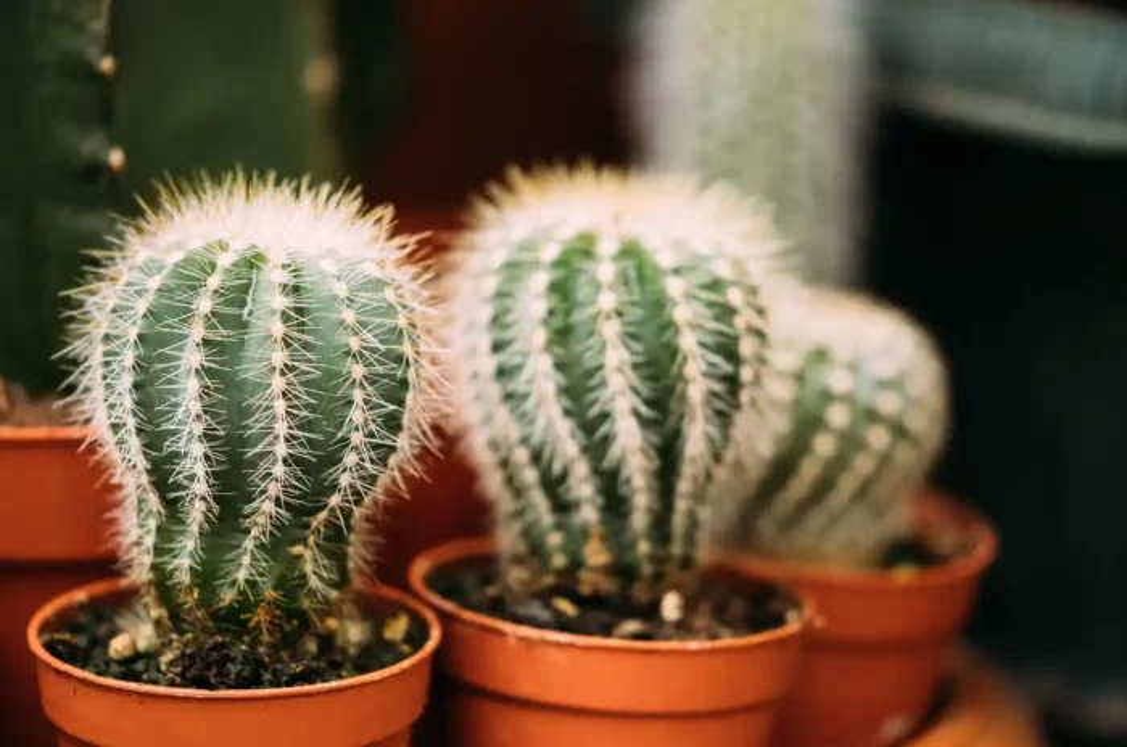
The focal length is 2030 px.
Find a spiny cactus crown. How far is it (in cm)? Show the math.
Pixel: (253, 393)
Opposite edges: (234, 622), (269, 177)
Span in pixels = sqrt((269 - 234)**2 + (622 - 177)**2) = 446 px
Actual span ~ 6.4 cm
Distance from the camera = focal length * actual span / span in pixels = 2030 * 6.4 / 446 = 29.1 cm
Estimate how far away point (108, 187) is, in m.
0.337
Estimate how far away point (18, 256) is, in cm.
33.2
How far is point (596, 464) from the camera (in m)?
0.326
